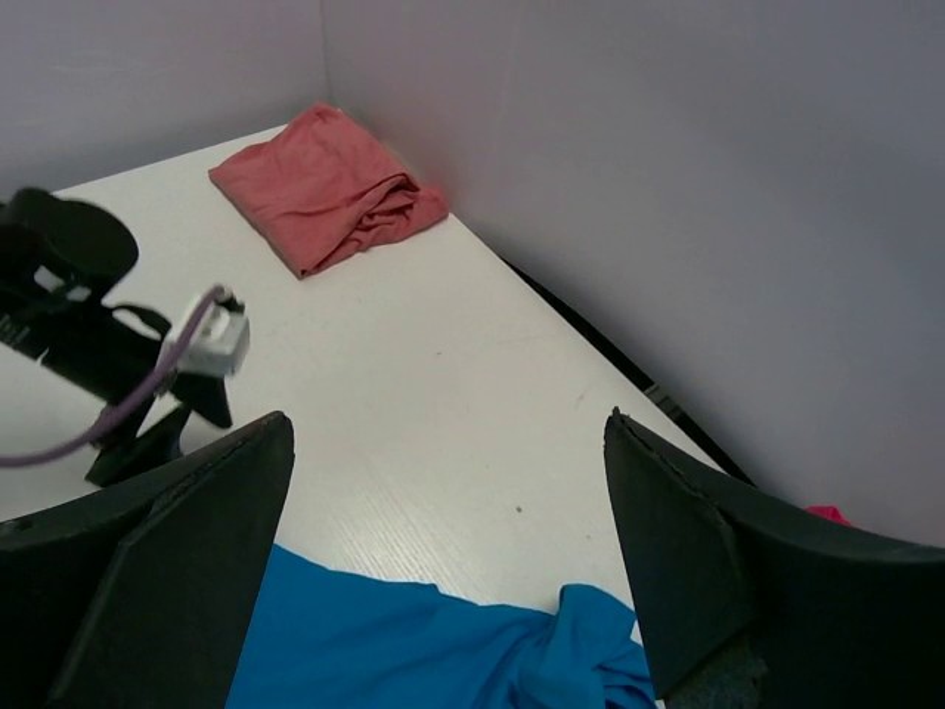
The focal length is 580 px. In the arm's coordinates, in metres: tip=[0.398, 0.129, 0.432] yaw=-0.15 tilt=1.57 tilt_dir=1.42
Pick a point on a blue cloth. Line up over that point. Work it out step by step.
Blue cloth: pixel (335, 641)
Where the gripper would land: (392, 701)
Gap right in the image ~ -0.052 m
Gap up in the image ~ 0.042 m
Image right, in the arm's axes = (cos(yaw), sin(yaw)) = (cos(-0.15), sin(-0.15)) = (0.989, -0.149)
Image up, in the arm's axes = (-sin(yaw), cos(yaw)) = (0.149, 0.989)
Move = gap right * image right + gap up * image up = -0.052 * (0.989, -0.149) + 0.042 * (0.149, 0.989) = (-0.045, 0.049) m
New position = tip + move = (0.398, 0.129) + (-0.045, 0.049) = (0.353, 0.178) m
Length of the move = sqrt((-0.045)**2 + 0.049**2) = 0.067 m
Already lined up (within 0.02 m)? 0.067 >= 0.02, so no
